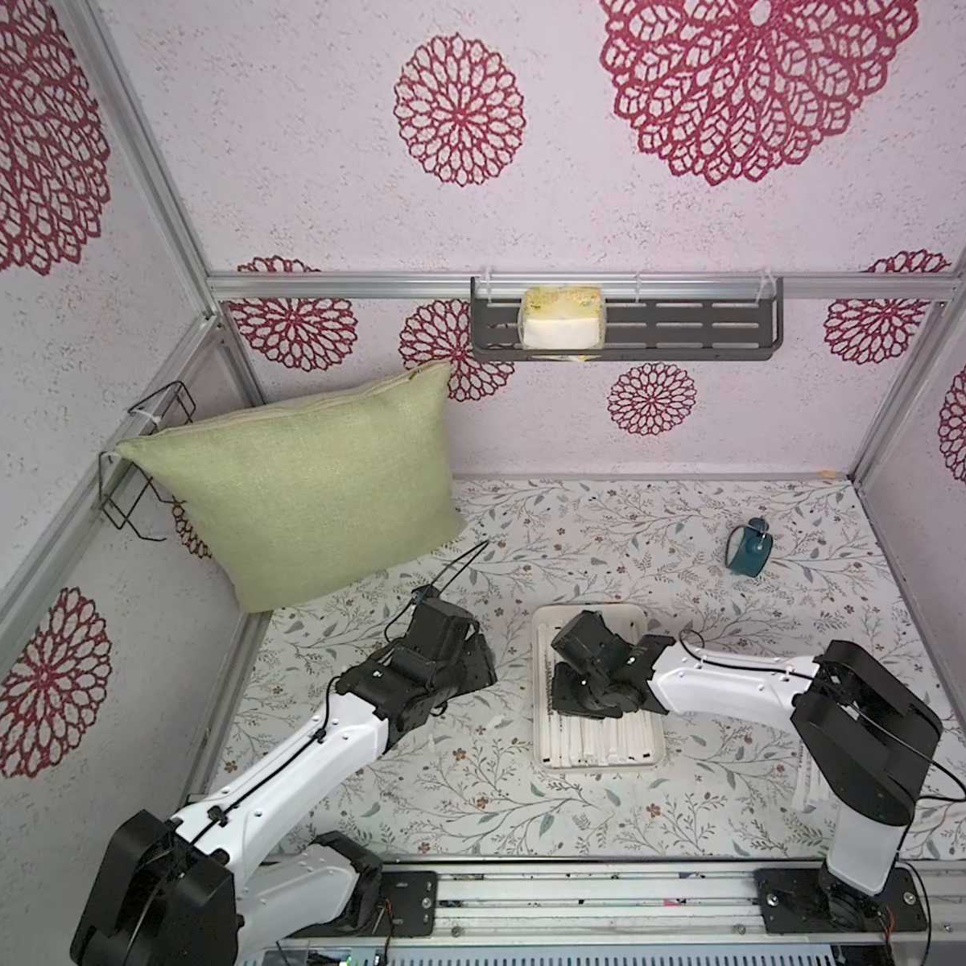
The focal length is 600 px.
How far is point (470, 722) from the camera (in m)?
0.916
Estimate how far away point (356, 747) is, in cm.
54.0
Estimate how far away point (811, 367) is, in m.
1.105
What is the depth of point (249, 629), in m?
1.061
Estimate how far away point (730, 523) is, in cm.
116.8
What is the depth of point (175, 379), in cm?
85.4
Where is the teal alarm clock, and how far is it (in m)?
(756, 542), 1.023 m
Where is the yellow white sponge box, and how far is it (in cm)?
(564, 323), 92.1 cm
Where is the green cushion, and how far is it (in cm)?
(354, 480), 83.4 cm
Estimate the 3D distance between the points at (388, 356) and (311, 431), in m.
0.318
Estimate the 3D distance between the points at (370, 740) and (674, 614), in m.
0.618
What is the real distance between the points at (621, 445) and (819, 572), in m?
0.449
